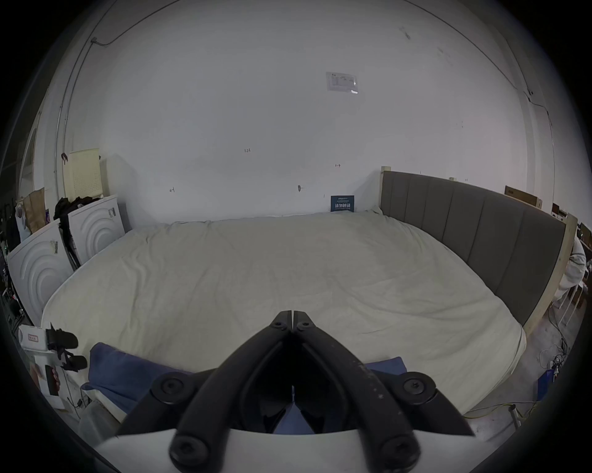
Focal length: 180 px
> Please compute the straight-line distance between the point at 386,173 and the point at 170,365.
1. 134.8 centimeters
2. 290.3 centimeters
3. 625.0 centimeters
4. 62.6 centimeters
1
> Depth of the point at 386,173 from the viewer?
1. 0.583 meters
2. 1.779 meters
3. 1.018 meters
3
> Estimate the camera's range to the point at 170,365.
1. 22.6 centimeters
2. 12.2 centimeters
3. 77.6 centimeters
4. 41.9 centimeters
1
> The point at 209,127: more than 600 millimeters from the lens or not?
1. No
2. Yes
2
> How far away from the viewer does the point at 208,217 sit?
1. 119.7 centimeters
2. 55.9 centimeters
1
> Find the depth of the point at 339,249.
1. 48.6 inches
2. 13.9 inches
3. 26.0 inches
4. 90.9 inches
3
